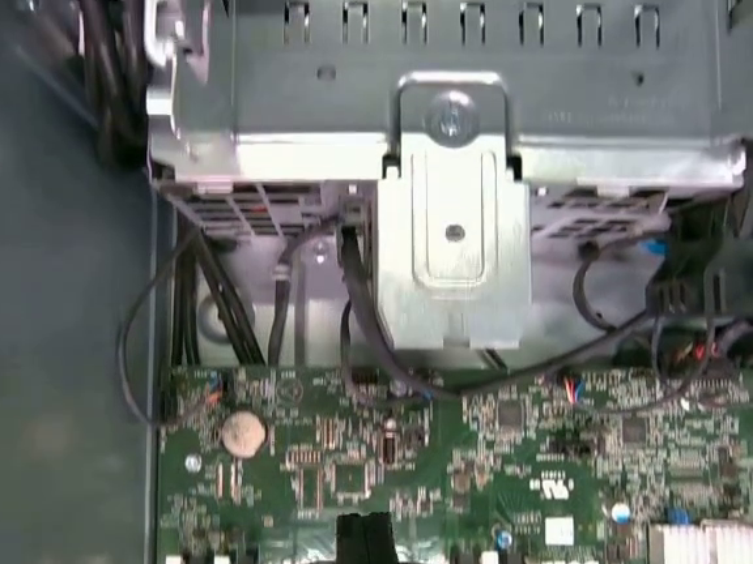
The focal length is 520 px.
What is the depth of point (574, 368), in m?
0.239
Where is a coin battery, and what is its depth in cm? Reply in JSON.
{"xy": [245, 435], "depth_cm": 23.5}
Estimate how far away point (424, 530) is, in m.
0.238
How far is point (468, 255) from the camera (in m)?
0.162
